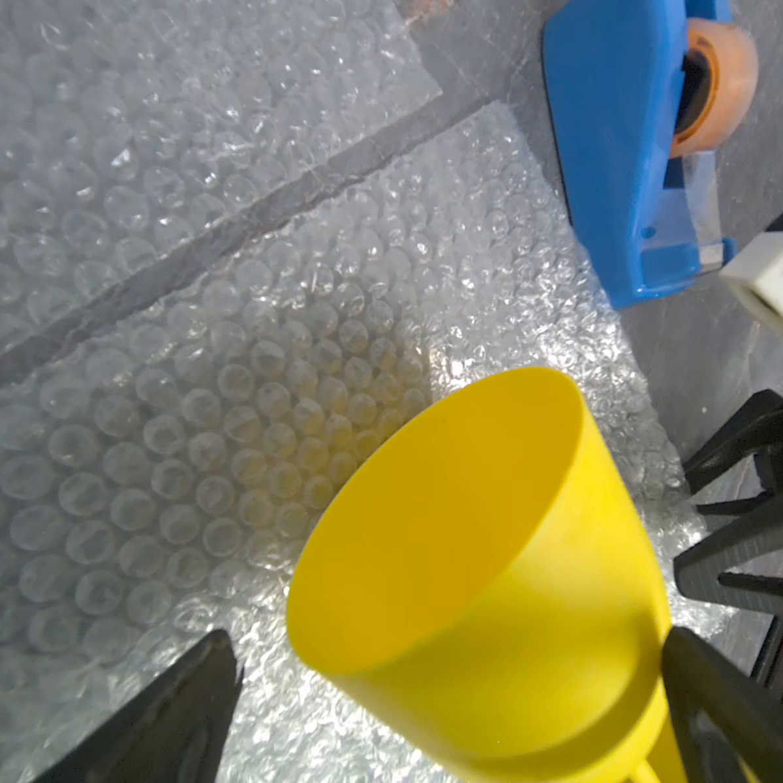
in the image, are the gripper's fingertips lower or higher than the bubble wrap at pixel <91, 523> Lower
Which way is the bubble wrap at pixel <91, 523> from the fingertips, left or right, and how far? Left: 3.4 inches
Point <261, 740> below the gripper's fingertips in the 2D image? Yes
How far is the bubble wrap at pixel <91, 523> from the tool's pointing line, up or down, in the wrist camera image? Up: 0.6 inches
